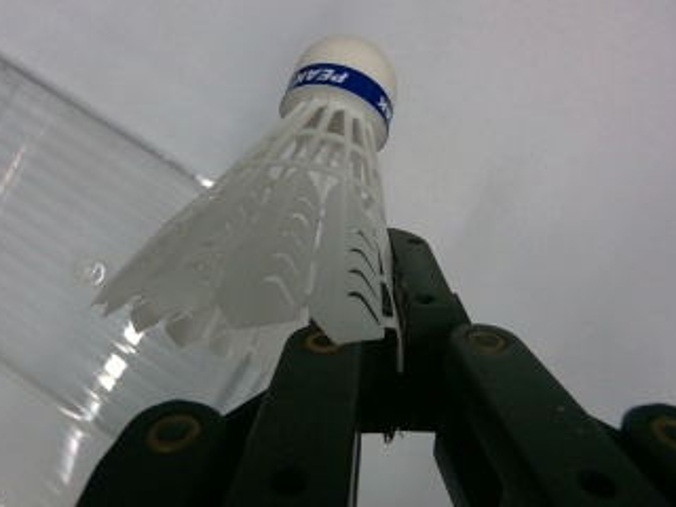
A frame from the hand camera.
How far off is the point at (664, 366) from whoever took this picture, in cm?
Around 24.2 cm.
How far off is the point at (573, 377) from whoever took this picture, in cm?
Around 24.4 cm.
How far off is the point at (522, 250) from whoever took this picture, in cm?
Around 24.8 cm.
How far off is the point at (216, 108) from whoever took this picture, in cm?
Around 26.1 cm.
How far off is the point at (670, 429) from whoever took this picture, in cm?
Around 5.8 cm.
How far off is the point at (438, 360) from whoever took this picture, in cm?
Around 7.8 cm.
